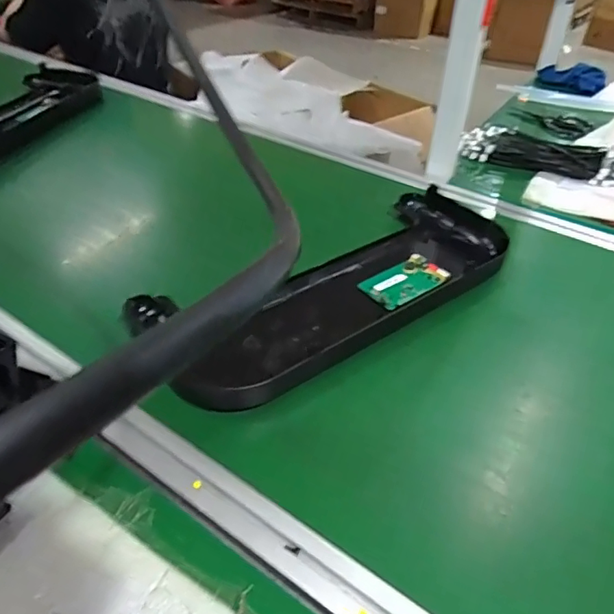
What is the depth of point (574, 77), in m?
1.33
